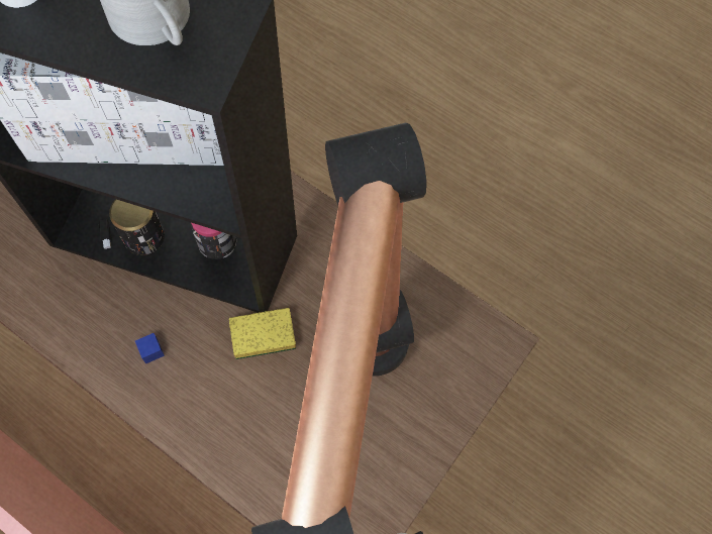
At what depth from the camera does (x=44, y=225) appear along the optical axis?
1466mm

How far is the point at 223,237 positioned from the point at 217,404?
0.930ft

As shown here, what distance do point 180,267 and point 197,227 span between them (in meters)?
0.120

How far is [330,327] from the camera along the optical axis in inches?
37.18

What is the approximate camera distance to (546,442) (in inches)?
84.91

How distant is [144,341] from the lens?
143.0cm

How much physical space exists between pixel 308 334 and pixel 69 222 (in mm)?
488

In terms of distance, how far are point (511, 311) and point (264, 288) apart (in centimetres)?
106.6

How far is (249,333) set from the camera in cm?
144.6

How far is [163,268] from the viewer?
4.947 feet

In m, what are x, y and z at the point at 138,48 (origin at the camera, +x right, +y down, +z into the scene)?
(-0.239, -0.240, 0.927)

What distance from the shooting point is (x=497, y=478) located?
211.8 centimetres

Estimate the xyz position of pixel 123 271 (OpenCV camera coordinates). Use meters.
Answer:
(-0.418, 0.007, 1.516)

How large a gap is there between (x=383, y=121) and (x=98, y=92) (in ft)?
5.007

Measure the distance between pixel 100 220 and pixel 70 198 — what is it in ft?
0.225

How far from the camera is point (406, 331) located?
4.413 feet

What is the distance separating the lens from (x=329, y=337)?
0.940 m

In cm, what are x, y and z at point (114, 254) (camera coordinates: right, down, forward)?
(-43.5, -2.2, 151.6)
